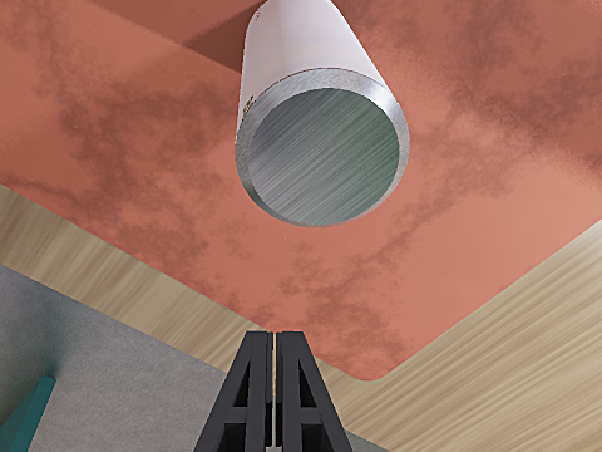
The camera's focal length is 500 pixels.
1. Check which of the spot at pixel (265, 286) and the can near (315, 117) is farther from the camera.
the spot at pixel (265, 286)
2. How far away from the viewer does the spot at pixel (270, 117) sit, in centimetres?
It's 13.9 centimetres away.
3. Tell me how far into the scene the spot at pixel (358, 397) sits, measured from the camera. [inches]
Close to 16.9 inches.
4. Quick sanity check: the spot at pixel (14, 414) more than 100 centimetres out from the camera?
Yes.
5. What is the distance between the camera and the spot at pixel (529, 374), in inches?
It's roughly 16.8 inches from the lens.
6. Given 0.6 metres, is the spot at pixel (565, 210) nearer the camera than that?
Yes.
